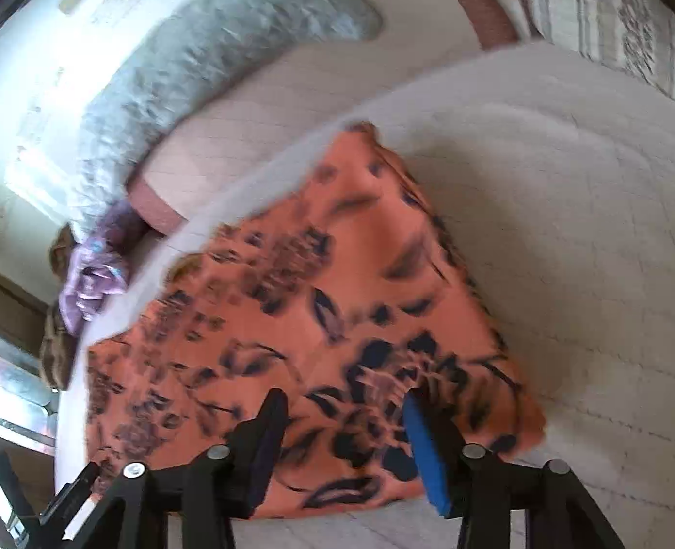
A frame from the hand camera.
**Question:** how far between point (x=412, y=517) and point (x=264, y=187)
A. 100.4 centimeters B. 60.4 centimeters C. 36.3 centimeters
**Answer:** C

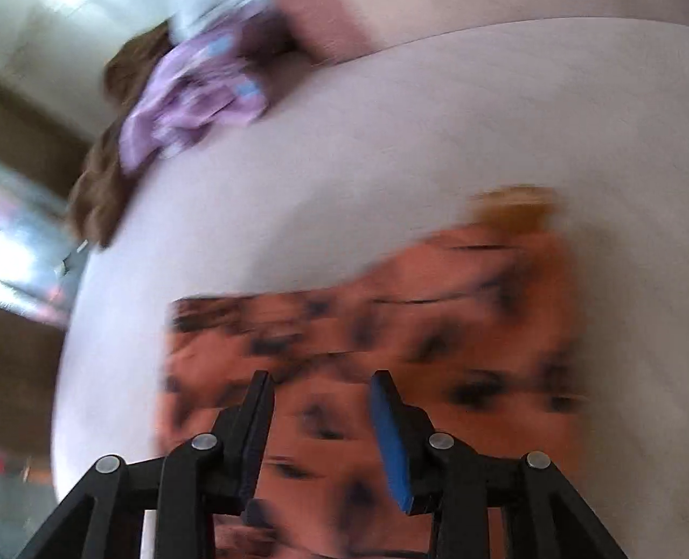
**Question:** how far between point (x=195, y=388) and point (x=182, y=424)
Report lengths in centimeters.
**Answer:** 2.2 centimeters

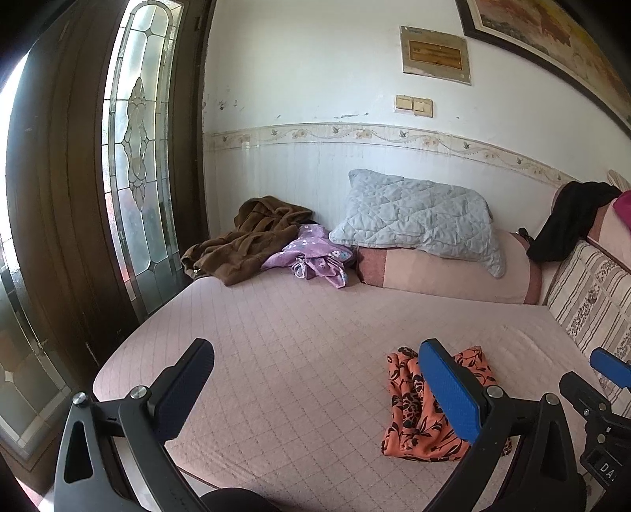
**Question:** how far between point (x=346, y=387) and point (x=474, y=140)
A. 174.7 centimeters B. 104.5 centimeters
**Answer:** B

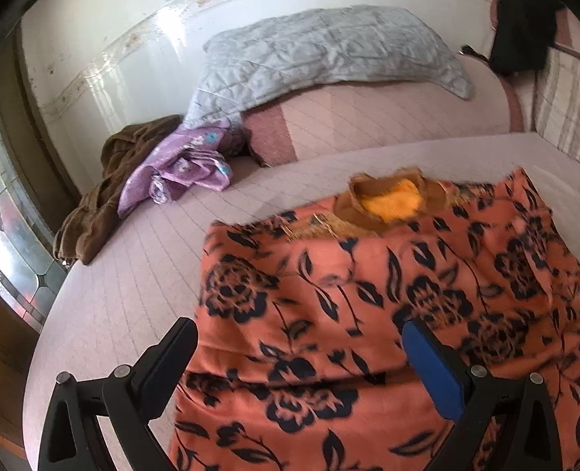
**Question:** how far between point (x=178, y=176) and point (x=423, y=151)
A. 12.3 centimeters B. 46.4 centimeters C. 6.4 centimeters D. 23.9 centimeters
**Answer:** B

